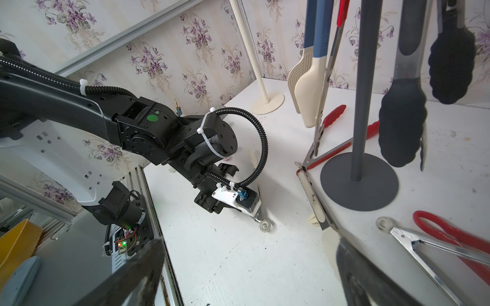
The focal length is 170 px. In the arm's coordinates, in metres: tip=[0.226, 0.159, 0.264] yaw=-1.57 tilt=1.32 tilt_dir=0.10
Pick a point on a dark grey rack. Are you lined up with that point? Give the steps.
Dark grey rack: at (362, 106)
Going straight down, the gripper lands: below the picture
Offset right in the picture: about 0.148 m
Offset up in the picture: about 0.193 m
Picture right, in the arm's axes = (cos(yaw), sin(yaw)) = (cos(-1.57), sin(-1.57)) = (0.001, -1.000)
Picture up, in the arm's axes = (-sin(yaw), cos(yaw)) = (1.000, 0.001)
Move = offset right * picture right + offset up * picture up = 0.148 * (0.001, -1.000) + 0.193 * (1.000, 0.001) = (0.193, -0.148) m
Target = tip + move = (0.226, 0.159) + (0.193, -0.148) = (0.419, 0.011) m
Distance to move = sqrt(0.193^2 + (-0.148)^2) = 0.243 m
Lined up (within 0.02 m)? 0.243 >= 0.02, so no
